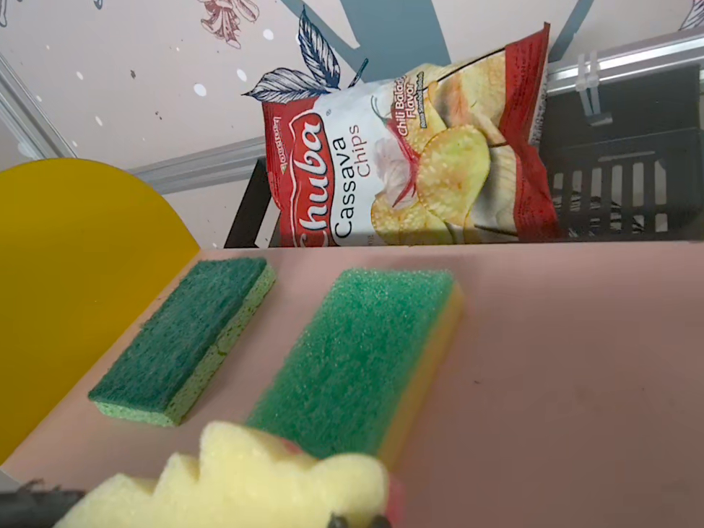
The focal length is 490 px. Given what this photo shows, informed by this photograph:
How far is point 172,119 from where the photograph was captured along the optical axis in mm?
643

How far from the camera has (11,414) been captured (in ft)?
1.034

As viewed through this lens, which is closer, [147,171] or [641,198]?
[641,198]

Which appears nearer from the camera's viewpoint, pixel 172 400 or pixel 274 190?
pixel 172 400

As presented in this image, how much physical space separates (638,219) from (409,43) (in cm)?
24.9

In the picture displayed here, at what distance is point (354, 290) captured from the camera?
0.259 metres

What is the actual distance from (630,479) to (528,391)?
0.047m

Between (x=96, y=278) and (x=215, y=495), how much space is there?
306 mm

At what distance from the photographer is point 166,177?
2.200 feet

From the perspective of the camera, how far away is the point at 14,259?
31.8 cm

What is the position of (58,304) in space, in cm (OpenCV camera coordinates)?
(-20.4, 2.6, 34.0)

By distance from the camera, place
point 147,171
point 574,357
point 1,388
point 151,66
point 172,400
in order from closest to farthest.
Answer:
1. point 574,357
2. point 172,400
3. point 1,388
4. point 151,66
5. point 147,171

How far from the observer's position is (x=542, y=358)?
20.6cm

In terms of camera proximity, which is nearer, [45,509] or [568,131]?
[45,509]

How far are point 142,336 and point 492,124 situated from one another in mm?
271

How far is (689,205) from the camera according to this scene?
0.328 metres

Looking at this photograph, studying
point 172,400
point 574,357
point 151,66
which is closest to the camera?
point 574,357

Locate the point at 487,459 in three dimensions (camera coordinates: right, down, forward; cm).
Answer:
(5.1, 6.9, 18.4)

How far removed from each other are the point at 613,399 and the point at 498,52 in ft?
0.816

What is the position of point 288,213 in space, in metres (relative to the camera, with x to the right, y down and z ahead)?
(-0.061, -0.046, 0.471)

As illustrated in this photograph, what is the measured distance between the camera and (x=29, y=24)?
633mm

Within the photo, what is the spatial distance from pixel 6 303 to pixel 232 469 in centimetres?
28.8

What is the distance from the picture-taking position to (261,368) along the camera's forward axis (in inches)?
10.90
